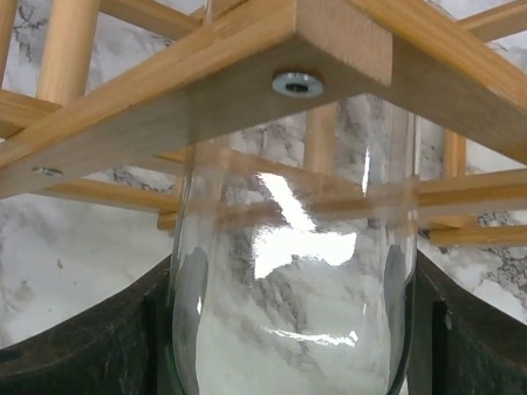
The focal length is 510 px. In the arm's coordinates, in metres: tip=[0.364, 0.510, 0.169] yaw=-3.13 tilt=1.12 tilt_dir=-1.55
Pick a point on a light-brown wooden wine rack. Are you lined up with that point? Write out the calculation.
Light-brown wooden wine rack: at (312, 39)
Spot straight below the gripper: (301, 258)
Offset right in the image ≈ 0.005 m
Offset up in the image ≈ 0.016 m
Image right, in the arm's axes = (cos(yaw), sin(yaw)) = (cos(-3.13), sin(-3.13)) = (-1.000, -0.012)
Image up, in the arm's axes = (-sin(yaw), cos(yaw)) = (0.012, -1.000)
Move = offset right × image right + offset up × image up = 0.005 × (-1.000, -0.012) + 0.016 × (0.012, -1.000) = (-0.005, -0.016) m
Goal = tip + move = (0.364, 0.510) + (-0.005, -0.016) = (0.359, 0.494) m
Distance to move = √((-0.005)² + (-0.016)²) = 0.017 m
Lined up (within 0.02 m)? 0.017 < 0.02, so yes
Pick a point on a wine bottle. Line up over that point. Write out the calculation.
Wine bottle: at (301, 310)
Spot straight below the gripper: (301, 258)
Offset right in the image ≈ 0.002 m
Offset up in the image ≈ -0.016 m
Image right, in the arm's axes = (cos(yaw), sin(yaw)) = (cos(-3.13), sin(-3.13)) = (-1.000, -0.012)
Image up, in the arm's axes = (-sin(yaw), cos(yaw)) = (0.012, -1.000)
Move = offset right × image right + offset up × image up = 0.002 × (-1.000, -0.012) + (-0.016) × (0.012, -1.000) = (-0.002, 0.016) m
Goal = tip + move = (0.364, 0.510) + (-0.002, 0.016) = (0.362, 0.526) m
Distance to move = √((-0.002)² + 0.016²) = 0.016 m
Lined up already (within 0.02 m)? 0.016 < 0.02, so yes
